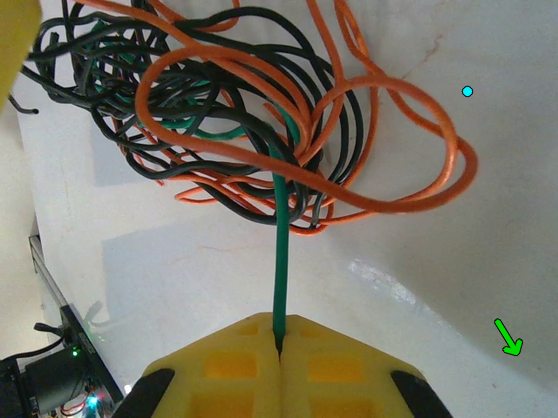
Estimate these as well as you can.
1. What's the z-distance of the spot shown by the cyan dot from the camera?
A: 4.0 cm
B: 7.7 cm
B
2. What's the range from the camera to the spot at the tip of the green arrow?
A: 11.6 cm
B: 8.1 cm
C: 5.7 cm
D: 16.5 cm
B
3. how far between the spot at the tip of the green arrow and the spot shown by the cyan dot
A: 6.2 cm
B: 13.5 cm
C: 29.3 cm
A
